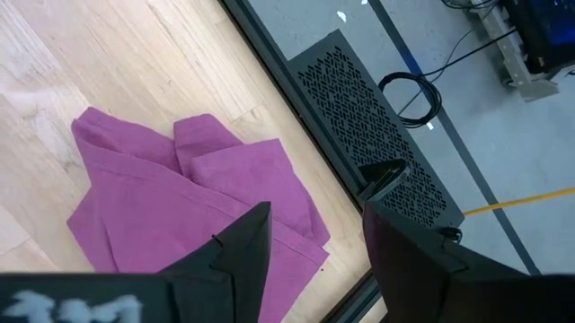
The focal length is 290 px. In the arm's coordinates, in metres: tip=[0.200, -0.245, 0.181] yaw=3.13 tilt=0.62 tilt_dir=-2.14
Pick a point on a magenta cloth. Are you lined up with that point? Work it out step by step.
Magenta cloth: pixel (178, 185)
Spot straight below the gripper: (232, 210)
Gap right in the picture ≈ -0.051 m
Gap up in the picture ≈ 0.019 m
Picture right, in the arm's axes = (cos(yaw), sin(yaw)) = (cos(3.13), sin(3.13)) = (-1.000, 0.012)
Picture up, in the arm's axes = (-sin(yaw), cos(yaw)) = (-0.012, -1.000)
Move = gap right × picture right + gap up × picture up = -0.051 × (-1.000, 0.012) + 0.019 × (-0.012, -1.000) = (0.051, -0.020) m
New position = tip + move = (0.200, -0.245) + (0.051, -0.020) = (0.251, -0.265) m
Distance to move = √(0.051² + (-0.020)²) = 0.055 m
Lined up (within 0.02 m)? 0.055 ≥ 0.02, so no
